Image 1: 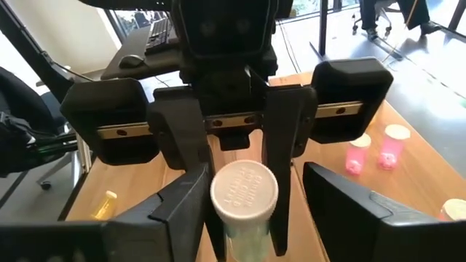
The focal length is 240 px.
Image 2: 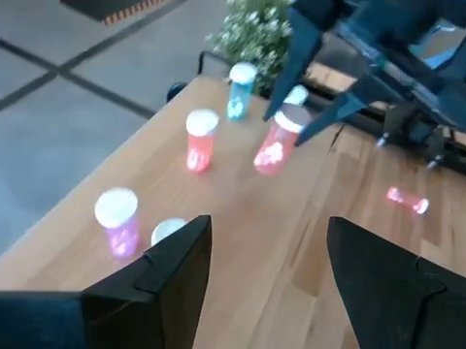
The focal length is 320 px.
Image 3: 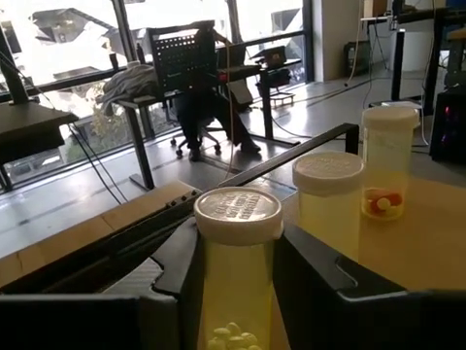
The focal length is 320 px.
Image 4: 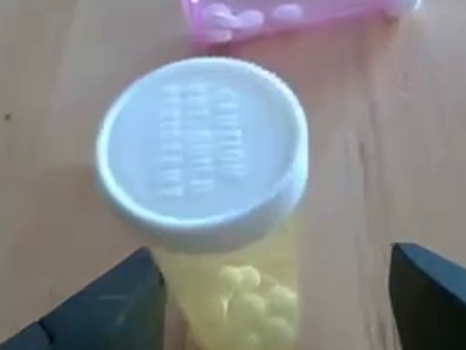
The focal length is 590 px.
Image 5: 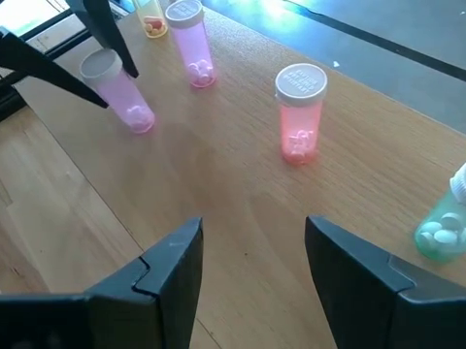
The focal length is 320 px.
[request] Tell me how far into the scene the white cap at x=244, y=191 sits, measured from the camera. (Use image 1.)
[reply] Looks like 0.09 metres.
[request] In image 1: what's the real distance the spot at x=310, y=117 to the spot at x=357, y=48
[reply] Just about 2.85 metres.
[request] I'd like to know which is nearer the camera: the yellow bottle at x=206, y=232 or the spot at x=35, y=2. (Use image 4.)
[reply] It's the yellow bottle at x=206, y=232.
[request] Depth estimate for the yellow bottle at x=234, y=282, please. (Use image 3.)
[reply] I'd say 0.09 metres.
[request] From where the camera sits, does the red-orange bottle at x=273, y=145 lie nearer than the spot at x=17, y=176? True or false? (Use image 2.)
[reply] True
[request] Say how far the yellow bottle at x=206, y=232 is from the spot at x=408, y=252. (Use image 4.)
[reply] I'd say 0.05 metres.
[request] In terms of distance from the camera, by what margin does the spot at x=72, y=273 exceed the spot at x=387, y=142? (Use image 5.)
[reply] Close to 0.14 metres.
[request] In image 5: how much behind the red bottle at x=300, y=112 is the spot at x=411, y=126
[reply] 0.04 metres, approximately.
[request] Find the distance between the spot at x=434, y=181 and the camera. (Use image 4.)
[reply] 0.14 metres or so.
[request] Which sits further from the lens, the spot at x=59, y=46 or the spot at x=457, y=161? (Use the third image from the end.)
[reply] That's the spot at x=59, y=46.
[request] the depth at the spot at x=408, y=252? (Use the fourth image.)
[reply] I'd estimate 0.10 metres.
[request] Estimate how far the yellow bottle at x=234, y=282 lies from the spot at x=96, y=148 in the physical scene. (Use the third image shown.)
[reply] It comes to 3.55 metres.
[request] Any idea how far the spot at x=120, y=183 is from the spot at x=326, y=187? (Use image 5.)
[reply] I'd say 0.14 metres.
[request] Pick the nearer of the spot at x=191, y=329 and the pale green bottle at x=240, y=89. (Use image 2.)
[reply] The spot at x=191, y=329 is nearer the lens.
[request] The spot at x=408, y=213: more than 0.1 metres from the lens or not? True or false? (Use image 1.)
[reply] False
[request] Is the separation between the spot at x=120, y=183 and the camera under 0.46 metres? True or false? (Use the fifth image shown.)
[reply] True
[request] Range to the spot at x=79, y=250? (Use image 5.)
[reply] It's roughly 0.36 metres from the lens.
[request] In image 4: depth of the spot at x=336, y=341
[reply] 0.12 metres or so.
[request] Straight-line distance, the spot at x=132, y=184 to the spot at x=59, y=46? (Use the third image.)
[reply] Roughly 1.59 metres in a straight line.
